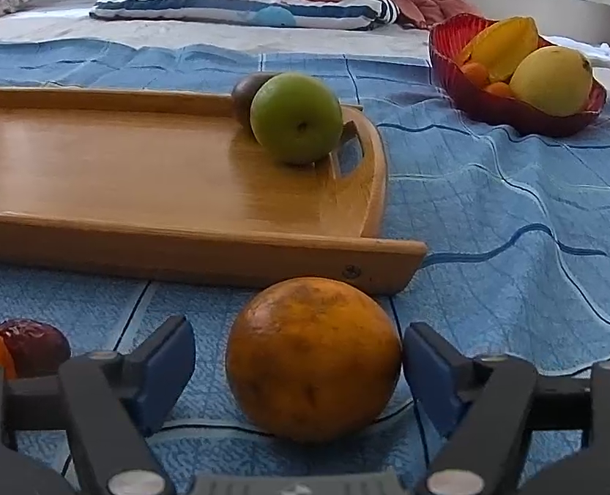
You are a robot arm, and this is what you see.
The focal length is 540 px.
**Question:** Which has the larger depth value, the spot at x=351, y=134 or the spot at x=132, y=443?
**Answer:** the spot at x=351, y=134

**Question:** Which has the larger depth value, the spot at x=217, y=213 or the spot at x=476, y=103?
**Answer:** the spot at x=476, y=103

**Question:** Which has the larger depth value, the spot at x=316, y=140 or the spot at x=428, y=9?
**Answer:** the spot at x=428, y=9

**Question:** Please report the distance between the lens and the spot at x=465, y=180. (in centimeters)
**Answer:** 35.0 cm

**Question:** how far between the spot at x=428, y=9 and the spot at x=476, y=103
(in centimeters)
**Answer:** 106.8 cm

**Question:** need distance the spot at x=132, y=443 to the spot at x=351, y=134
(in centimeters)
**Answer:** 33.9 cm

